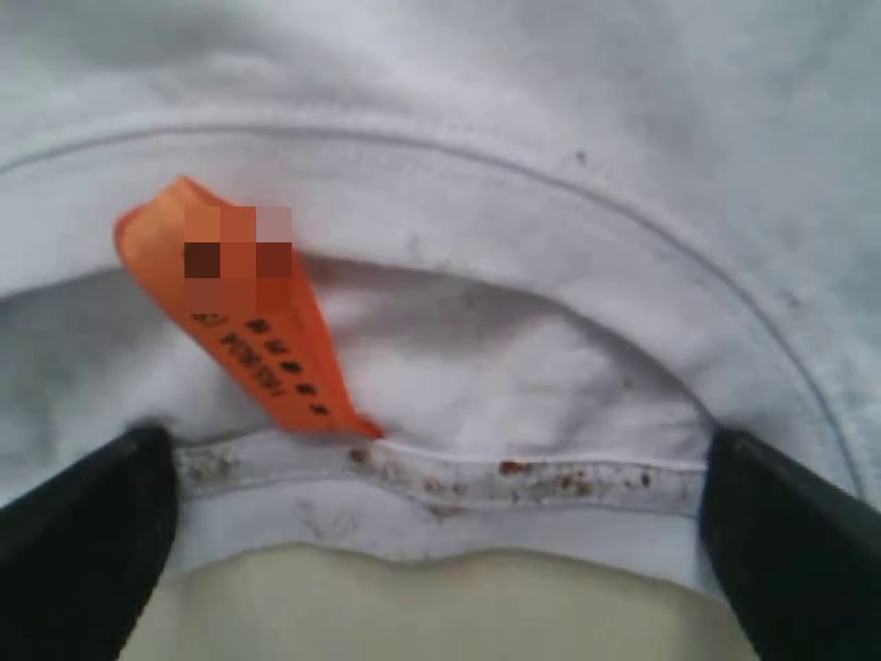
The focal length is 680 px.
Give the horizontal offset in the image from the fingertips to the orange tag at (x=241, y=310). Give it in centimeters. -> Left by 3.0 cm
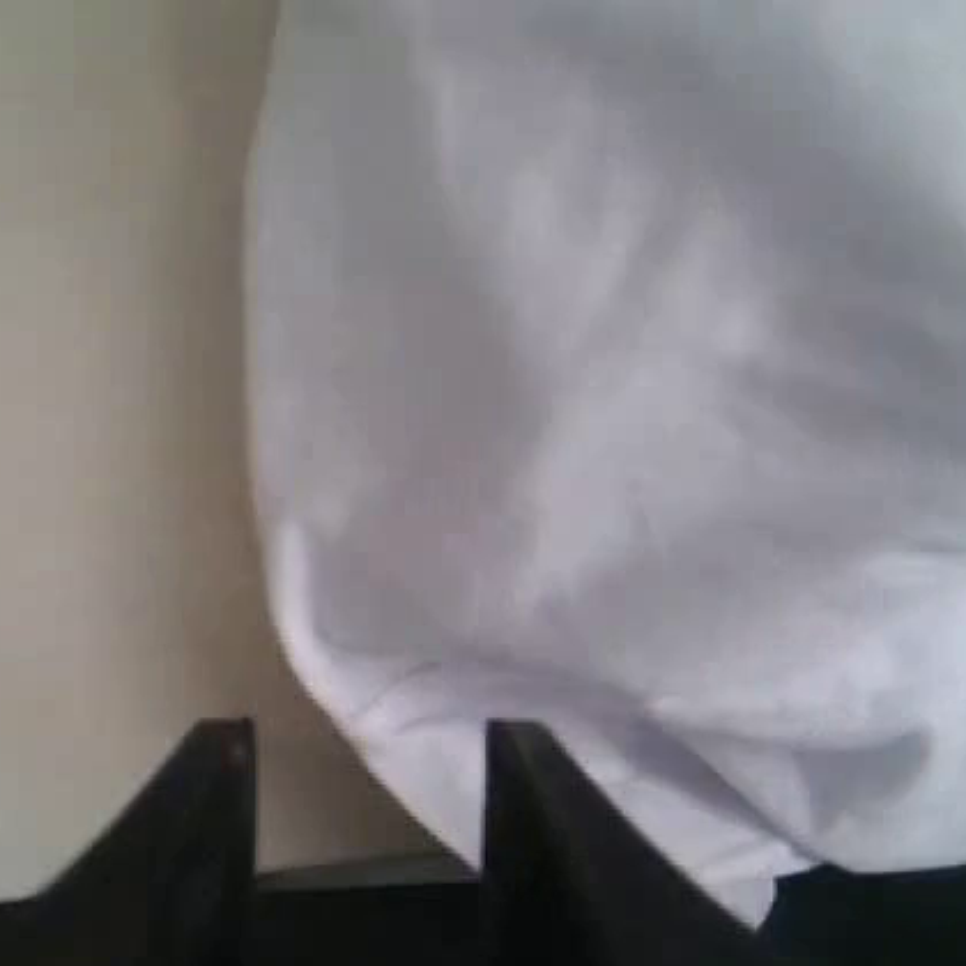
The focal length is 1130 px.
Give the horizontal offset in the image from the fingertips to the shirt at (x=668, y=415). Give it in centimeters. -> Right by 5.7 cm
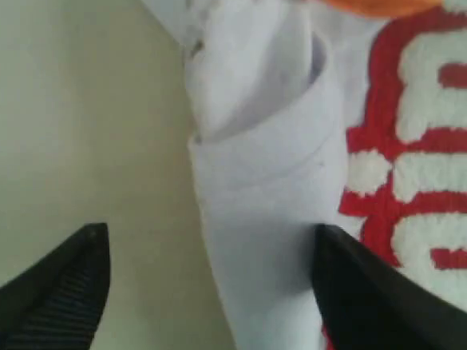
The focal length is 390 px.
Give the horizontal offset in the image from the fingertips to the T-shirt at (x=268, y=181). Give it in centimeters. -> Right by 1.6 cm
